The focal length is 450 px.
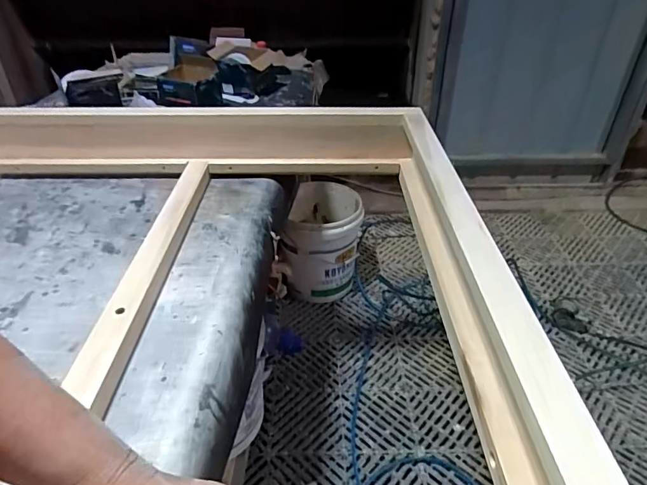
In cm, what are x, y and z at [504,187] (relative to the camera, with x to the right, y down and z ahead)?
(87.8, -26.7, 217.4)

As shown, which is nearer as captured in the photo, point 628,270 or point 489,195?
point 628,270

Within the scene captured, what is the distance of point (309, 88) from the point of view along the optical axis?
1547 mm

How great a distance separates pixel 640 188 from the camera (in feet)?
7.080

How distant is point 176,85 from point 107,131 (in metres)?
0.348

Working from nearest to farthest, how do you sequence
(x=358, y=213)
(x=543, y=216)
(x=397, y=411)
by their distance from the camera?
(x=397, y=411)
(x=358, y=213)
(x=543, y=216)

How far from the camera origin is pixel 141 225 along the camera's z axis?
84.3cm

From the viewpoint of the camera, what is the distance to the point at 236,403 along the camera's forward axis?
1.931 feet

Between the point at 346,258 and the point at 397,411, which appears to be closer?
the point at 397,411

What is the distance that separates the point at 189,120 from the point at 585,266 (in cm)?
161.1

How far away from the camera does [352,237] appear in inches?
58.50

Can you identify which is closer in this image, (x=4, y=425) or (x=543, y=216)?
(x=4, y=425)

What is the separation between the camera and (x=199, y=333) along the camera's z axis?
61.5cm

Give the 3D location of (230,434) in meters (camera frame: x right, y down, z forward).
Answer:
(-0.115, 0.238, 0.555)

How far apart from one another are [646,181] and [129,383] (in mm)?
2490

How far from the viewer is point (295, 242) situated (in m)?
1.468

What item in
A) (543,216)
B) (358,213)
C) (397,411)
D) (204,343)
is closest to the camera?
(204,343)

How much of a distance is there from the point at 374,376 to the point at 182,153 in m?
0.863

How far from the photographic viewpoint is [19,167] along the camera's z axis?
0.988m

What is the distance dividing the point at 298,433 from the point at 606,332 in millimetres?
1063

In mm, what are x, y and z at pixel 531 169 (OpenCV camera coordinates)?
(1013, -358, 2186)

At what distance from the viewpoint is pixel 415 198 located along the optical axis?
0.964 meters

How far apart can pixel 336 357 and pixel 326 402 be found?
0.162 m
